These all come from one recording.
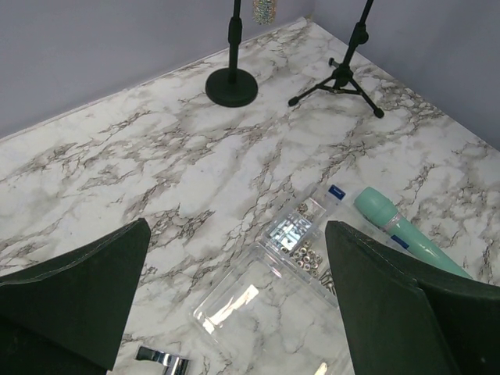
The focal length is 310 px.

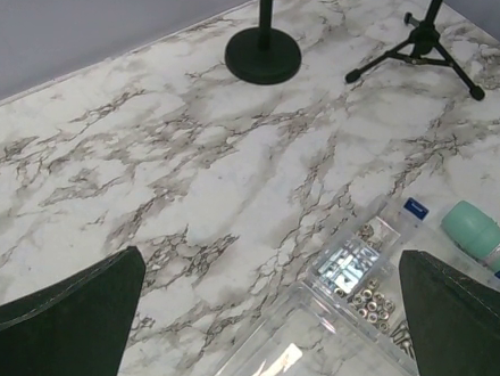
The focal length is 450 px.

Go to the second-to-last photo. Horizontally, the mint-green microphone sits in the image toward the right.
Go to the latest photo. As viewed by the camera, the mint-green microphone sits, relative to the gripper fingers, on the right.
